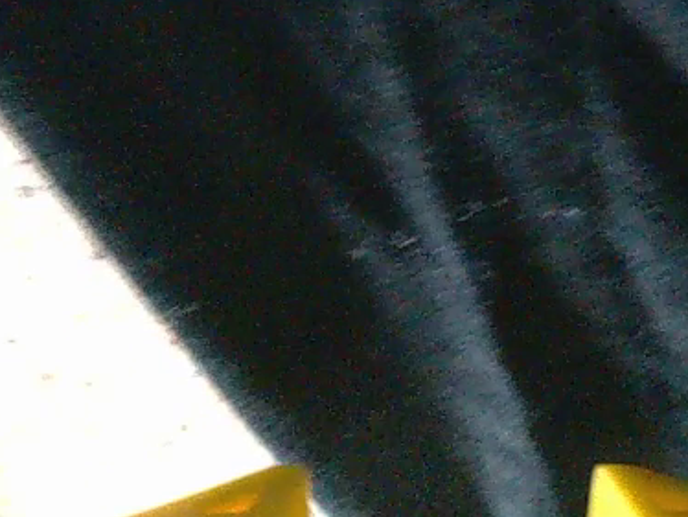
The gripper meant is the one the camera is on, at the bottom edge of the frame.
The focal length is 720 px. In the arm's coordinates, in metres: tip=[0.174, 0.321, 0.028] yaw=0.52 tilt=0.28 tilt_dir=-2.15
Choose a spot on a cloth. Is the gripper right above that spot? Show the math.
Cloth: at (622, 153)
Spot straight below the gripper: (474, 418)
Offset right in the picture: about 0.015 m
Offset up in the picture: about 0.043 m
Picture right, in the arm's axes = (cos(yaw), sin(yaw)) = (cos(0.52), sin(0.52)) = (0.868, 0.497)
Picture up, in the arm's axes = (-sin(yaw), cos(yaw)) = (-0.497, 0.868)
Move = offset right * picture right + offset up * picture up = 0.015 * (0.868, 0.497) + 0.043 * (-0.497, 0.868) = (-0.008, 0.045) m
Target = tip + move = (0.174, 0.321) + (-0.008, 0.045) = (0.166, 0.366) m
Distance to move = sqrt((-0.008)^2 + 0.045^2) = 0.046 m
Lined up (within 0.02 m)? 0.046 >= 0.02, so no
